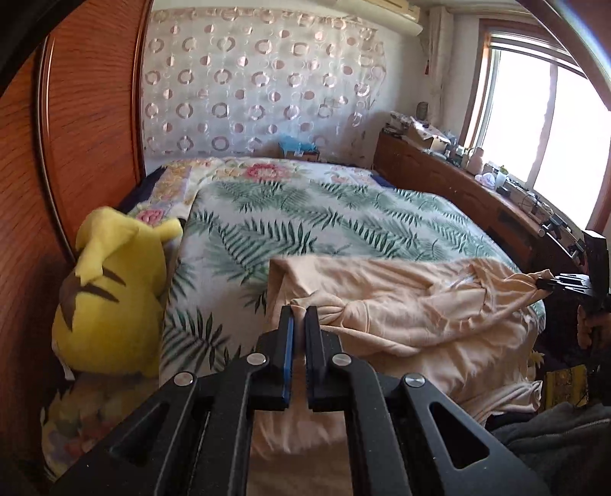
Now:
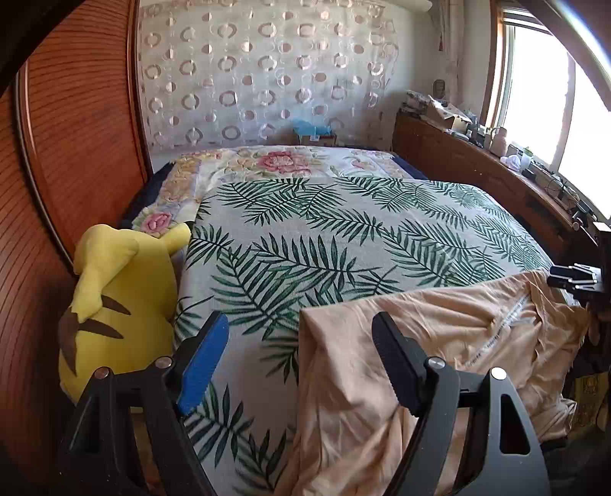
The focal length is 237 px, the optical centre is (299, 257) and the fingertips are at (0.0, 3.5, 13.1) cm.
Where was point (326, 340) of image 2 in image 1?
[291, 268]
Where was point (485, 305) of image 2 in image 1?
[426, 275]
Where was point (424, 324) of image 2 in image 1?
[365, 275]
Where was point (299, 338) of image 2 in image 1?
[268, 281]
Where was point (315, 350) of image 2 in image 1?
[282, 279]
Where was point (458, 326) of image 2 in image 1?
[397, 284]
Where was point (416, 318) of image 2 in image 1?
[359, 270]
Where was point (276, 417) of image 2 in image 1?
[247, 337]
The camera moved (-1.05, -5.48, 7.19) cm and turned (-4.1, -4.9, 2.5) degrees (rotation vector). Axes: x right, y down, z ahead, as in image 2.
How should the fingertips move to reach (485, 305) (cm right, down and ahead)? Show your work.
Same point in image 1: (426, 275)
Lens distortion: too large to triangulate
Estimated depth: about 19.7 cm
Right of the camera: about 20.5 cm
Down from the camera: about 5.3 cm
Offset = (right, down, depth) - fingertips = (20.5, 5.3, 19.7) - (0.0, 3.5, 13.1) = (20.5, 1.8, 6.6) cm
Is that point where the fingertips would close? no
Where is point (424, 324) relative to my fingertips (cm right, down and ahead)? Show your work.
Same point in image 1: (365, 275)
Lens distortion: too large to triangulate
Estimated depth: about 18.3 cm
Right of the camera: about 11.1 cm
Down from the camera: about 6.0 cm
Offset = (right, down, depth) - fingertips = (11.1, 6.0, 18.3) - (0.0, 3.5, 13.1) = (11.1, 2.5, 5.2) cm
Is that point where the fingertips would close? no
